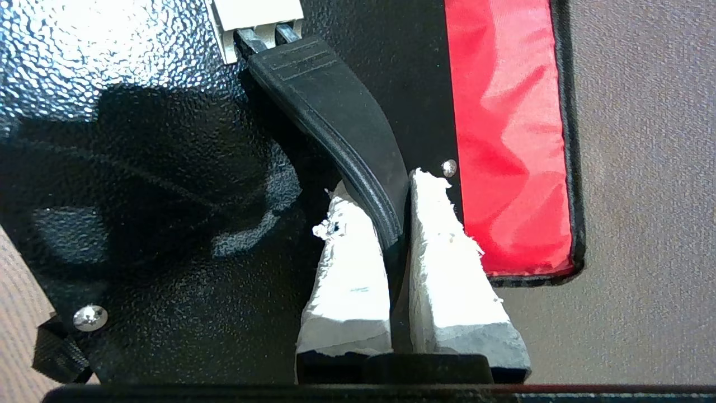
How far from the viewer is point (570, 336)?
339mm

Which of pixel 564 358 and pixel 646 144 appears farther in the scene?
pixel 564 358

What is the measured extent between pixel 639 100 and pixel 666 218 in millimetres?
84

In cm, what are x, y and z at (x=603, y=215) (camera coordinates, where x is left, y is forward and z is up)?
(-19.4, 28.4, -0.9)

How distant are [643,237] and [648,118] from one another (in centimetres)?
8.7

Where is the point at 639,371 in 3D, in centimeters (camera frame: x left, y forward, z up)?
(-23.1, 29.4, -13.7)

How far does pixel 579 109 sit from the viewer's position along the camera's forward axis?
27.8cm

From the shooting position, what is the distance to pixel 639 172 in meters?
0.255

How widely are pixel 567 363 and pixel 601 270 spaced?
0.113m

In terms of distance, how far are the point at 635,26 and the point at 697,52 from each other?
1.56 inches

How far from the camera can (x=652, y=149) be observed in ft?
0.805

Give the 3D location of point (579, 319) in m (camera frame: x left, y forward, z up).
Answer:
(-0.201, 0.327, -0.105)

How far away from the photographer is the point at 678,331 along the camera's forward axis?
0.860ft

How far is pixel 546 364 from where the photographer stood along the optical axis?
37.1 centimetres

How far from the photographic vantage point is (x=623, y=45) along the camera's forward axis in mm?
243

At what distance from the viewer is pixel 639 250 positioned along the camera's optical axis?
0.883ft

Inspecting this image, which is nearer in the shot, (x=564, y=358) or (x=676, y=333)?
(x=676, y=333)

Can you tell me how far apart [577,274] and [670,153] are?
0.124 metres

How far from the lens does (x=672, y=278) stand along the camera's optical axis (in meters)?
0.257

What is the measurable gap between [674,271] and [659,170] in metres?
0.074
